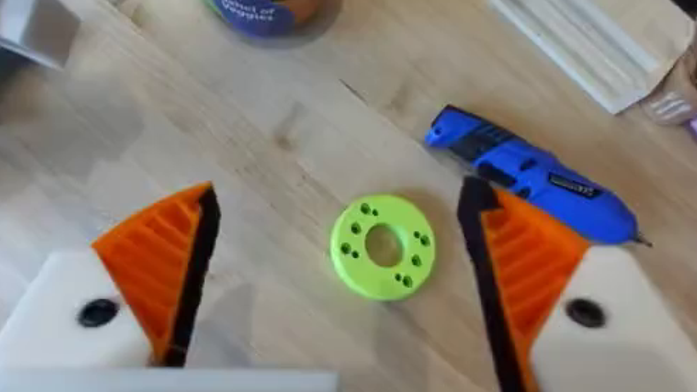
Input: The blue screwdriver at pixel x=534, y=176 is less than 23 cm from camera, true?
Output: no
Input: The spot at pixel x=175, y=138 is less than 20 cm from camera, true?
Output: no
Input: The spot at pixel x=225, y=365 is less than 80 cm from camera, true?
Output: yes
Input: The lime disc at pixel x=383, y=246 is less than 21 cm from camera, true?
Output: no
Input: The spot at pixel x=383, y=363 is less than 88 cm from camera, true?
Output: yes
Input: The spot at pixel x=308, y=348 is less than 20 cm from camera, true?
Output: no
